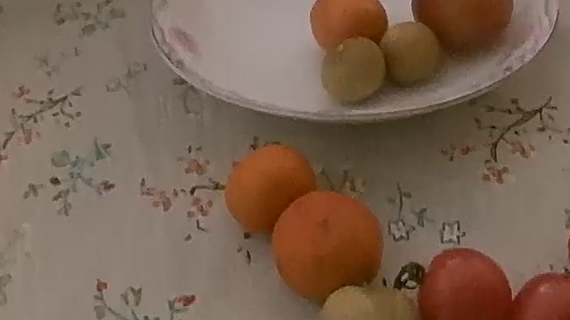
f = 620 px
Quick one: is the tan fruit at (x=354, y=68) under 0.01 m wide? No.
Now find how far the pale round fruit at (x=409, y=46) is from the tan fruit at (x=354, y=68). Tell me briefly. Estimated: 0.026 m.
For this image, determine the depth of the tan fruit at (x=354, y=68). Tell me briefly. Its depth is about 0.237 m.
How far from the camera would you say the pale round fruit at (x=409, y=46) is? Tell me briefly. 0.242 m from the camera.
